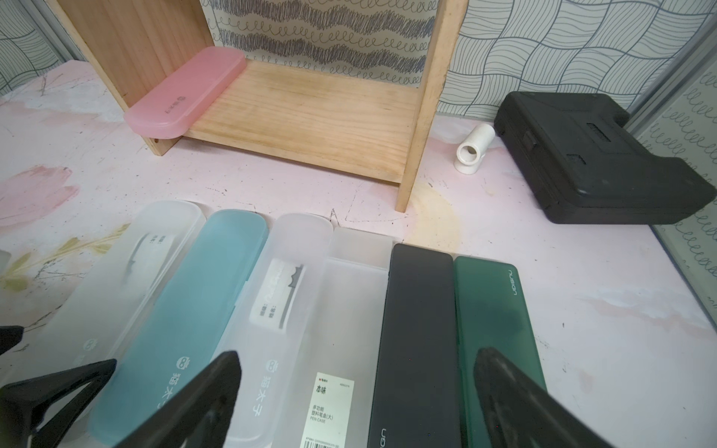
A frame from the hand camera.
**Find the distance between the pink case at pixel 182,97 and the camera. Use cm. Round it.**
34 cm

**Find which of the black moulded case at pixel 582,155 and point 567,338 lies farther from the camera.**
the black moulded case at pixel 582,155

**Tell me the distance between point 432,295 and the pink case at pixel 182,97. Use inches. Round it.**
15 in

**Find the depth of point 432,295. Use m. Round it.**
0.26 m

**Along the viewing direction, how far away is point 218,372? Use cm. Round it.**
9 cm

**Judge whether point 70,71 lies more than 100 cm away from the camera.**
no

